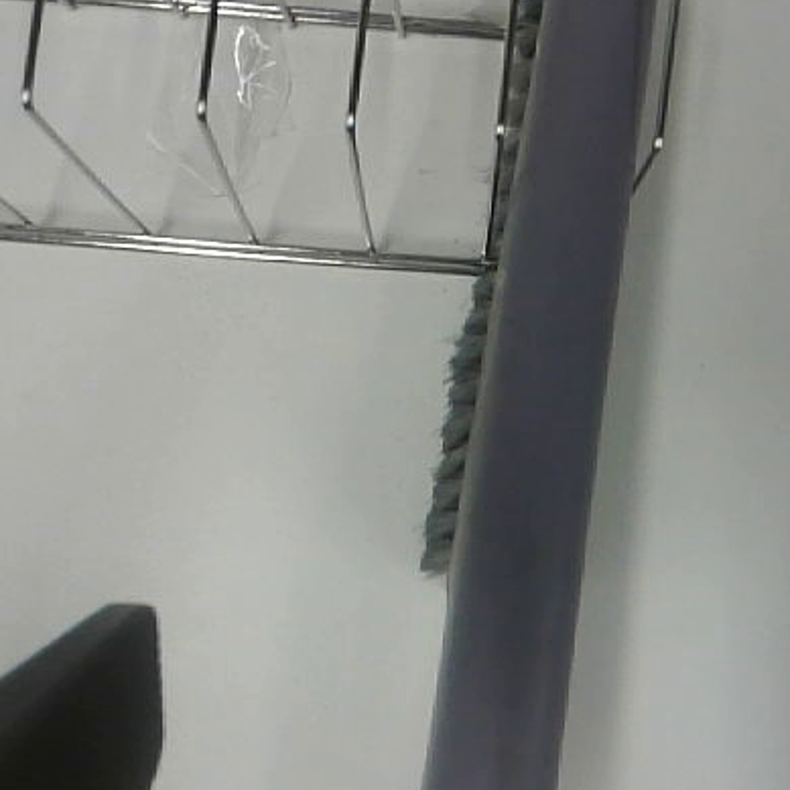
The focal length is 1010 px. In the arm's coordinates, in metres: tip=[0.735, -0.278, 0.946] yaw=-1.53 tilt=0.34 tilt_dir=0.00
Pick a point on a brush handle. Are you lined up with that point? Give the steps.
Brush handle: at (516, 567)
Going straight down, the gripper lands at: (467, 525)
Gap right in the picture: about 0.012 m
Gap up in the picture: about -0.009 m
Picture right, in the arm's axes = (cos(yaw), sin(yaw)) = (cos(-1.53), sin(-1.53)) = (0.041, -0.999)
Picture up, in the arm's axes = (-sin(yaw), cos(yaw)) = (0.999, 0.041)
Move = gap right * picture right + gap up * picture up = 0.012 * (0.041, -0.999) + (-0.009) * (0.999, 0.041) = (-0.008, -0.012) m
Goal = tip + move = (0.735, -0.278) + (-0.008, -0.012) = (0.727, -0.290) m
Length of the move = sqrt((-0.008)^2 + (-0.012)^2) = 0.014 m
Lined up (within 0.02 m)? 0.014 < 0.02, so yes
